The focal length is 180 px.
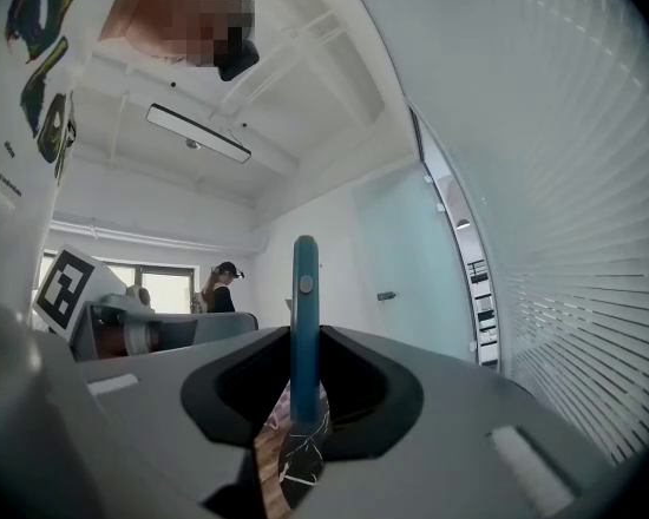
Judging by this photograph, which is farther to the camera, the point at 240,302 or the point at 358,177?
the point at 240,302

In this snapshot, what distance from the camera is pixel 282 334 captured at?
0.318ft

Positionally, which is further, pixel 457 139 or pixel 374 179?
pixel 374 179

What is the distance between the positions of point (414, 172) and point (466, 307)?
1559mm

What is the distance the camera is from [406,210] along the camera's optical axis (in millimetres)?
1878

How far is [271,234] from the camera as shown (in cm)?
306.9

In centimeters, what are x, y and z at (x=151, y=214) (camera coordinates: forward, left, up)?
(190.1, 257.0, 62.1)

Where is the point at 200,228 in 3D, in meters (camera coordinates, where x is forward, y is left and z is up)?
(2.523, 2.071, 0.489)

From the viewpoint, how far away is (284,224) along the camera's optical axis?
114.50 inches

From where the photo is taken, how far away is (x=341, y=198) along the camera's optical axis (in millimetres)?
2330

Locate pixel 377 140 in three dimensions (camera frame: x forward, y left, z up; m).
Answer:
(2.202, -0.790, 1.689)

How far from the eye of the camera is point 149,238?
1.616 m

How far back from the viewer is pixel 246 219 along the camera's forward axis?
328.6 centimetres

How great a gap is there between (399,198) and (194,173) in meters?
3.252

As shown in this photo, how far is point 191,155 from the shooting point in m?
2.039

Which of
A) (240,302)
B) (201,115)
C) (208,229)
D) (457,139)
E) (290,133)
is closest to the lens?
(457,139)

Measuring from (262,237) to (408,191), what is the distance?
2565mm

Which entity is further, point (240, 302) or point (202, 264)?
point (240, 302)

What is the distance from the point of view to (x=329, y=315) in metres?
2.307

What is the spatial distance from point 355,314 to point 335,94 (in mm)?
2819

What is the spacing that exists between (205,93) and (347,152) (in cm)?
212.1

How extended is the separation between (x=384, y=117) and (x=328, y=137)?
0.953 metres

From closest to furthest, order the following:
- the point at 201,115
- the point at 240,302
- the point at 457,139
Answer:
the point at 457,139 → the point at 201,115 → the point at 240,302
